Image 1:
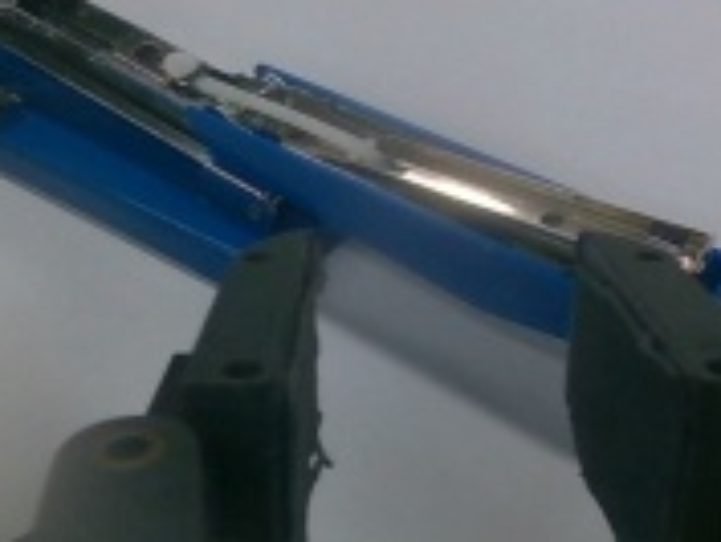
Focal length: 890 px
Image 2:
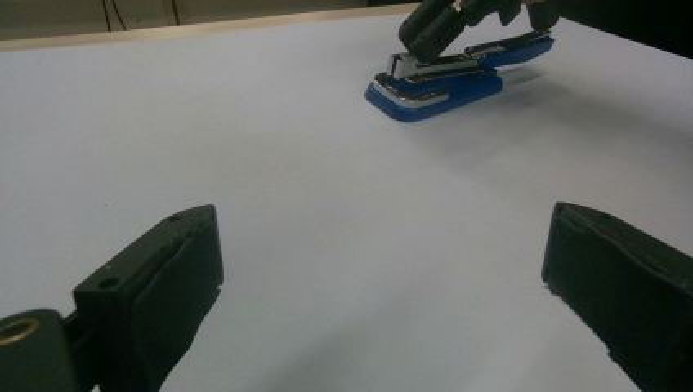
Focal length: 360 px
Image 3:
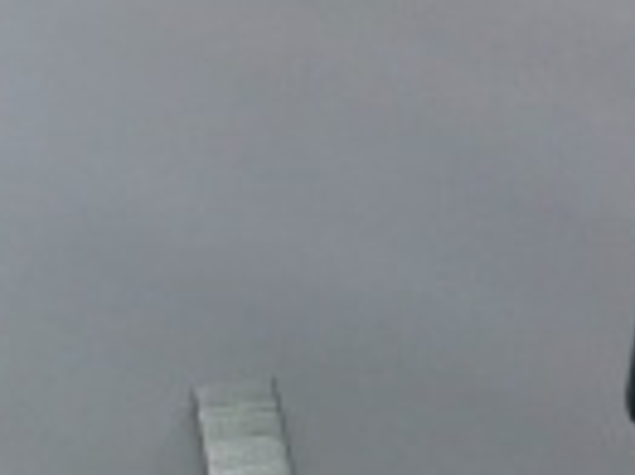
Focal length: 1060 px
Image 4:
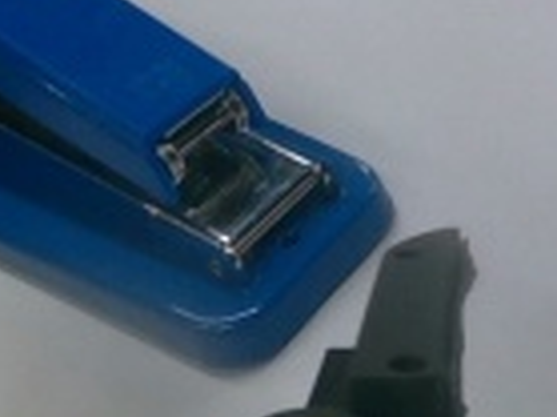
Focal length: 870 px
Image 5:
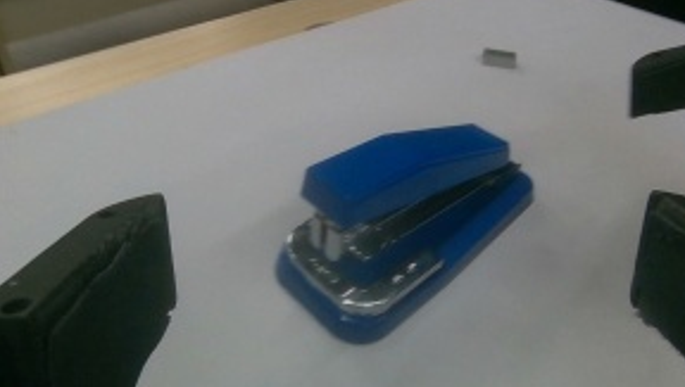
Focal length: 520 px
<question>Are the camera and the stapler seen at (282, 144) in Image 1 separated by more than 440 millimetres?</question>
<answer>no</answer>
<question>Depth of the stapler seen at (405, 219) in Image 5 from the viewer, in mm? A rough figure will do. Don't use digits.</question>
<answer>two hundred nine millimetres</answer>
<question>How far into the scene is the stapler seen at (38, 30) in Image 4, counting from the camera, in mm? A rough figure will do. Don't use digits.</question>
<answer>one hundred sixty-five millimetres</answer>
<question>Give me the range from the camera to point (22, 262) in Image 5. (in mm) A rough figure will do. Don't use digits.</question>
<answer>two hundred fifteen millimetres</answer>
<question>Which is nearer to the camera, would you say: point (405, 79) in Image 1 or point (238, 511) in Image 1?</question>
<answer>point (238, 511) in Image 1</answer>
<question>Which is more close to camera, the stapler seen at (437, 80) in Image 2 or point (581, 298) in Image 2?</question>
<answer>point (581, 298) in Image 2</answer>
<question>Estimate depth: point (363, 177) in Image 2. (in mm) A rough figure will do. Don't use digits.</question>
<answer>two hundred twenty-six millimetres</answer>
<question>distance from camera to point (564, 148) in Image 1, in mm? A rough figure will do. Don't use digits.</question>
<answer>two hundred thirty-seven millimetres</answer>
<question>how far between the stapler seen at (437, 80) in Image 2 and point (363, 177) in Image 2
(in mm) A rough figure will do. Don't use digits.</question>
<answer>one hundred twenty-four millimetres</answer>
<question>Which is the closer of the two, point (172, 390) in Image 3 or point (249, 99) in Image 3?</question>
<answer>point (172, 390) in Image 3</answer>
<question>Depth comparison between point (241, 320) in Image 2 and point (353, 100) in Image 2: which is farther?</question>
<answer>point (353, 100) in Image 2</answer>
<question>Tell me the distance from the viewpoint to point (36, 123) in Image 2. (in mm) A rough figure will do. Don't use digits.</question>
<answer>two hundred thirty-three millimetres</answer>
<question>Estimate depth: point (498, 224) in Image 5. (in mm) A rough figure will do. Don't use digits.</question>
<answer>two hundred forty millimetres</answer>
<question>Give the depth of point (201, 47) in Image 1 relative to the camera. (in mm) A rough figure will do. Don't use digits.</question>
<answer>two hundred seventy millimetres</answer>
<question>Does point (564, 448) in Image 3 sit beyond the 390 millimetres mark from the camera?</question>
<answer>no</answer>
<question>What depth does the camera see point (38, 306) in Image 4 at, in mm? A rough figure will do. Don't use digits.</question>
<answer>one hundred eighty millimetres</answer>
